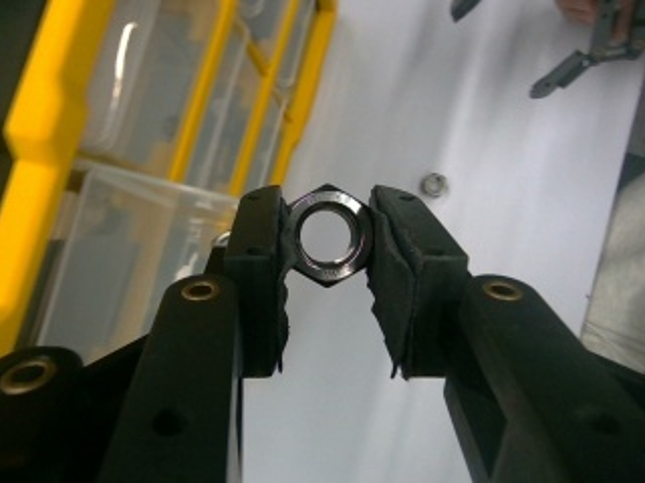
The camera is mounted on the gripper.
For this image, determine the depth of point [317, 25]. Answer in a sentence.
The estimated depth of point [317, 25] from the camera is 44 cm.
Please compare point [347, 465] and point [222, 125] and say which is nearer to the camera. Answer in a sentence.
The nearer to the camera, of point [347, 465] and point [222, 125], is point [222, 125].
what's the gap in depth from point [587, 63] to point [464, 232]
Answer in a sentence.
Seen from the camera, point [464, 232] lies further off than point [587, 63] by about 11 cm.
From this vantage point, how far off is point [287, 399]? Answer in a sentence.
The depth of point [287, 399] is 43 cm.
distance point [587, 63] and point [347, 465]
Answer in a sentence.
Point [587, 63] and point [347, 465] sit about 39 cm from each other.
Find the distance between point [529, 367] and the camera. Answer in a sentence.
From the lens, point [529, 367] is about 6 cm away.
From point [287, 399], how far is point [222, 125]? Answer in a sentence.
From point [287, 399] to point [222, 125] it is 28 cm.
